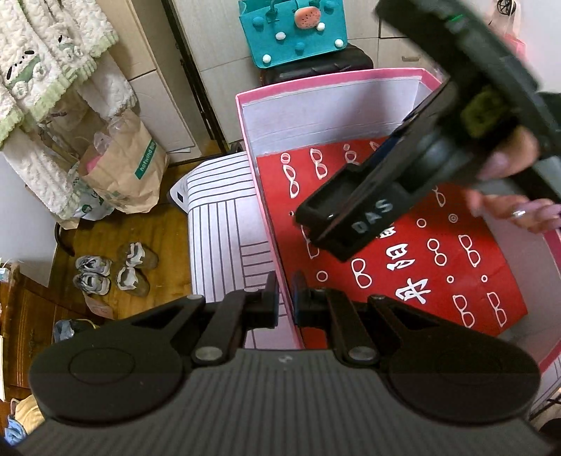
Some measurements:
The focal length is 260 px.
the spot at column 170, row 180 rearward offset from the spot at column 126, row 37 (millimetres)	532
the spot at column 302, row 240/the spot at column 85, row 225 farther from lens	spot at column 85, row 225
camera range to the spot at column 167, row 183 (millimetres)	1194
